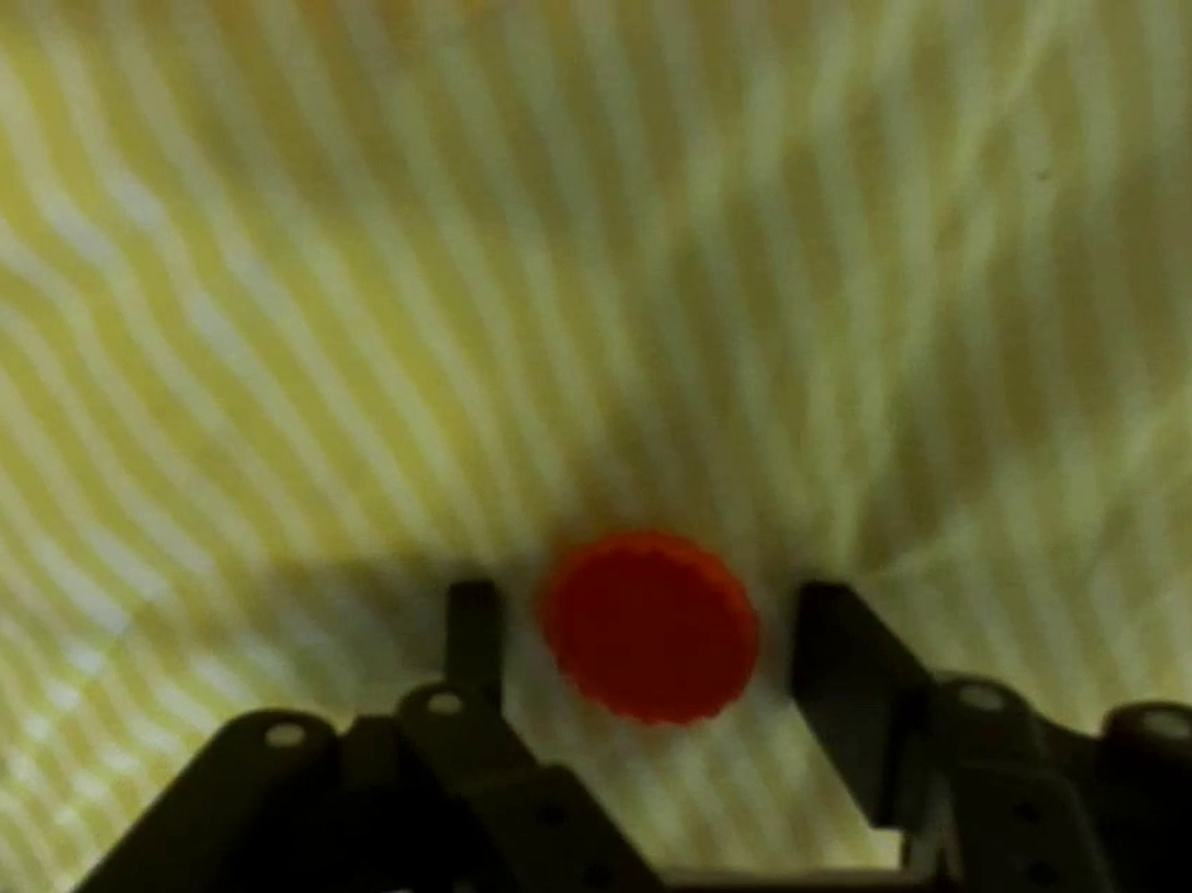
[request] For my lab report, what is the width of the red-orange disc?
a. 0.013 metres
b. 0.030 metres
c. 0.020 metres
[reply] b.
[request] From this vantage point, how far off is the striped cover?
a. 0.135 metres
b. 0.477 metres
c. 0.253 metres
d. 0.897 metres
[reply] a.
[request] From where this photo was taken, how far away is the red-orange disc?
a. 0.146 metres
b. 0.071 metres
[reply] a.
